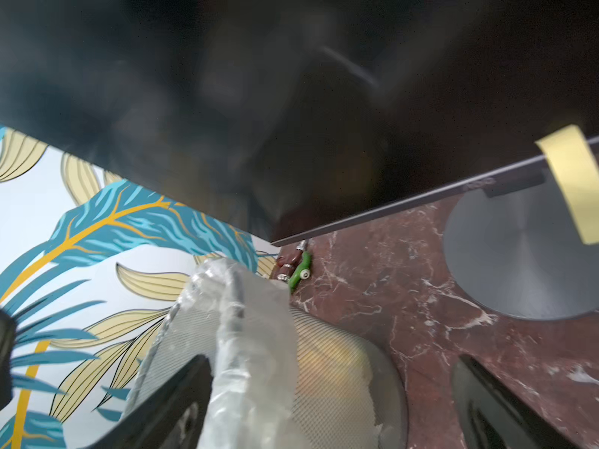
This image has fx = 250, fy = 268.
Prompt: Suppose you drive the end effector forward by 2.2 inches. Would you still come up short of the yellow sticky note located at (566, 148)? Write 1 for yes and 0 for no.
Response: 1

Prompt: In the gripper frame, how far must I translate up or down so I'm aligned with the yellow sticky note?
Response: 2.2 inches up

Prompt: The gripper must shift which way to line up with the yellow sticky note, left or right?
Response: right

